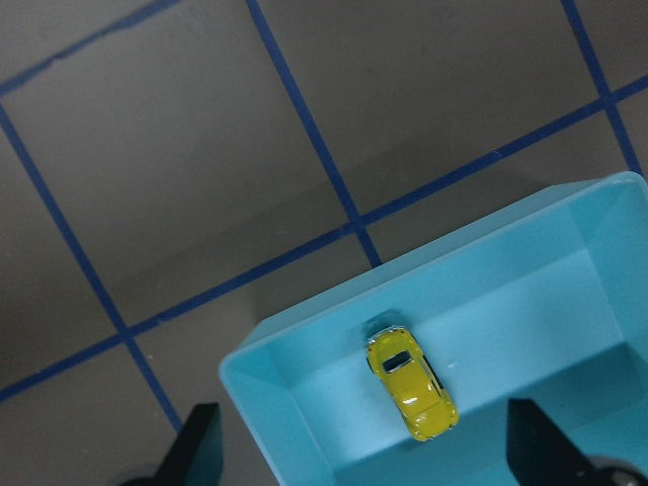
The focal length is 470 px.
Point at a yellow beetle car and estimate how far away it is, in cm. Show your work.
Location: (397, 359)
Edge pixels: (379, 332), (441, 432)
Size in pixels = sqrt((441 - 379)^2 + (432 - 332)^2) = 118 px
Physical size ≈ 10.3 cm
Depth = focal length * physical size / size in pixels = 470 * 10.3 / 118 = 41.0 cm
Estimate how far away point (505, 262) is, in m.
0.423
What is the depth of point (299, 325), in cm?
33.3
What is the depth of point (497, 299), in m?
0.428
